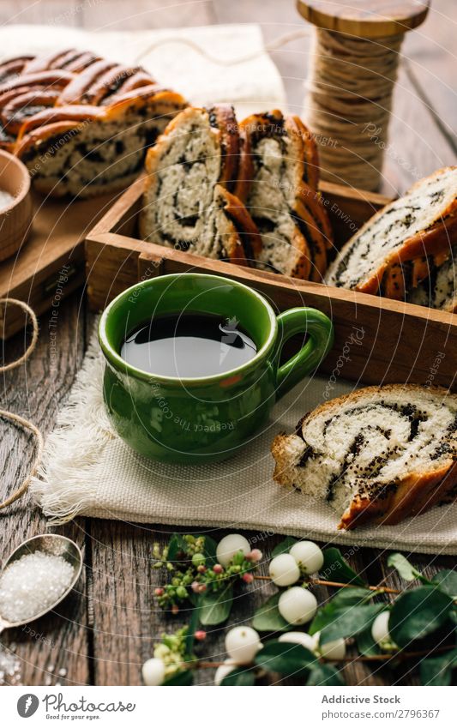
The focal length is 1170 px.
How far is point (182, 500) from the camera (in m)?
0.559
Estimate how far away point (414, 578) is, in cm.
53.1
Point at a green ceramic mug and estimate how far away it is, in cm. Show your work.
Pixel: (205, 398)
Edges: (107, 406), (328, 321)
Size in the image = sqrt((328 - 107)**2 + (406 - 321)**2) = 237 px
Physical size ~ 11.4 cm
Depth = focal length * physical size / size in the image = 1170 * 11.4 / 237 = 56.3 cm
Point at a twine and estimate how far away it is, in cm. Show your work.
Pixel: (351, 104)
Edges: (350, 184), (351, 37)
Size in the image = sqrt((351 - 350)**2 + (184 - 37)**2) = 147 px
Physical size ~ 9.5 cm
Depth = focal length * physical size / size in the image = 1170 * 9.5 / 147 = 75.6 cm
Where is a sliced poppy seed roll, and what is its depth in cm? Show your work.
Pixel: (285, 194)
Edges: (266, 113), (303, 278)
Size in the image = sqrt((303 - 266)**2 + (278 - 113)**2) = 169 px
Physical size ~ 9.3 cm
Depth = focal length * physical size / size in the image = 1170 * 9.3 / 169 = 64.4 cm
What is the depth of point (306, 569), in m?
0.534
